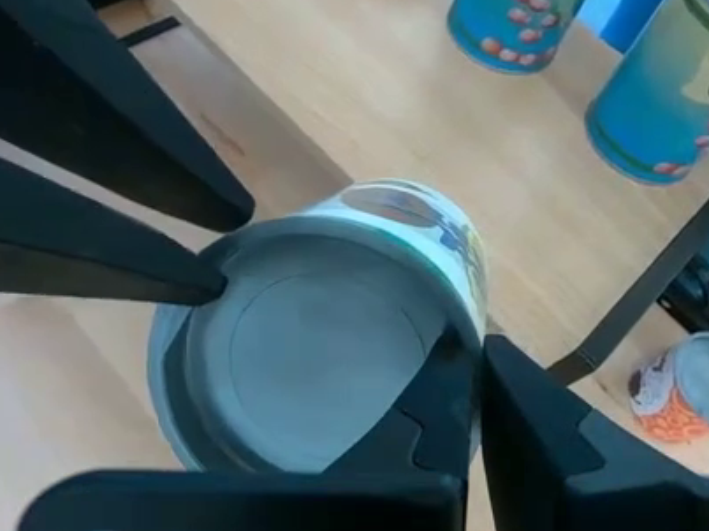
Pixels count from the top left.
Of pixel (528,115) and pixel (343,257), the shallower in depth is pixel (343,257).
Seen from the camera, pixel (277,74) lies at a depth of 0.29 meters.
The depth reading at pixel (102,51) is 0.09 meters.
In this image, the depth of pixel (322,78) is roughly 0.29 meters.
